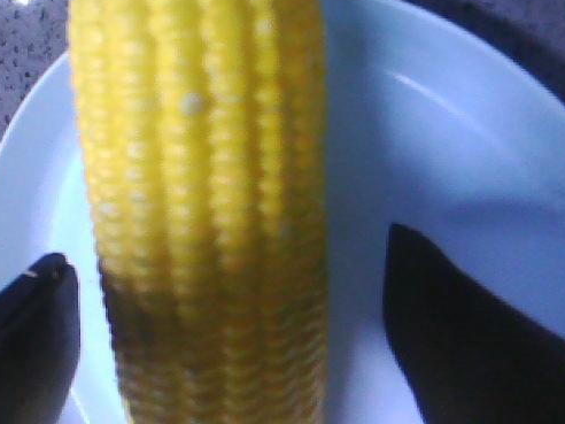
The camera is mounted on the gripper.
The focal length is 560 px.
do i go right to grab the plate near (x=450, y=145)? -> yep
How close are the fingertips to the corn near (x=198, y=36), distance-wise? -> 54 millimeters
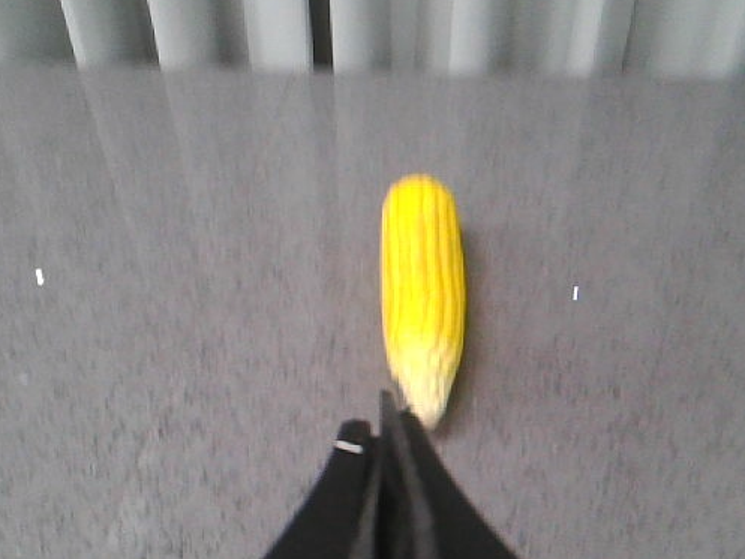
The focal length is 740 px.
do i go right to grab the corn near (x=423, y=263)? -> yep
